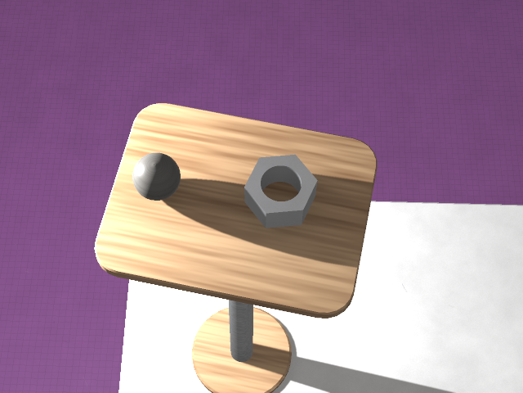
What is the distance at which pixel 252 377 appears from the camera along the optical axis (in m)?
0.857

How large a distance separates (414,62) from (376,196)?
311 mm

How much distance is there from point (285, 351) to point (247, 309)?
125mm

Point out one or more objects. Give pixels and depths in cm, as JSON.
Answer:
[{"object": "nut", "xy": [285, 173], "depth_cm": 62.0}]

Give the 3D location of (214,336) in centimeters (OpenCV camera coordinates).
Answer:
(-4.1, 12.1, 87.4)

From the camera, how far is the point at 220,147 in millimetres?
641

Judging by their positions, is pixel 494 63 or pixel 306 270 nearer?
pixel 306 270

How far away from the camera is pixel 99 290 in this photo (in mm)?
1732

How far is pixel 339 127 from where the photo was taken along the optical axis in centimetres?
189.2

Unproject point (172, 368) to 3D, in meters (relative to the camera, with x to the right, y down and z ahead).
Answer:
(-0.077, 0.148, 0.869)

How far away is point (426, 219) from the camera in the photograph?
0.939 meters

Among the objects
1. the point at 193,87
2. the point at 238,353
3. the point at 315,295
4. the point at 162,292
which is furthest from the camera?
the point at 193,87

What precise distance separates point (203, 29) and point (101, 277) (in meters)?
0.561

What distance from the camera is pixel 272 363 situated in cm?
86.4

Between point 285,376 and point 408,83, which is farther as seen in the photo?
point 408,83

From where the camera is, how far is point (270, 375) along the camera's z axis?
0.858 metres

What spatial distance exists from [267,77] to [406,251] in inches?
41.94

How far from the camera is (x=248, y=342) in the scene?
0.827 meters
